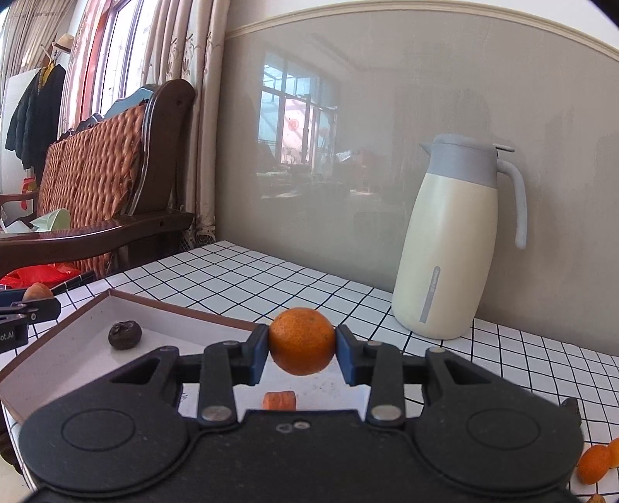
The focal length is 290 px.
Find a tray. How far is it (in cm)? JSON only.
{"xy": [74, 353], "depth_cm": 24.3}
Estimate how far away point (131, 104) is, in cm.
65.2
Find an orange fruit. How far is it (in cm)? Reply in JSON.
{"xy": [301, 337], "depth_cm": 13.0}
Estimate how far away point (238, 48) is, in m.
0.566
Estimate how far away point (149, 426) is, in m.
0.047
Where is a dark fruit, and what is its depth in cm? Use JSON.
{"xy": [125, 334], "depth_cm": 27.6}
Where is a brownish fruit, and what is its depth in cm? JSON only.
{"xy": [276, 400], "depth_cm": 22.2}
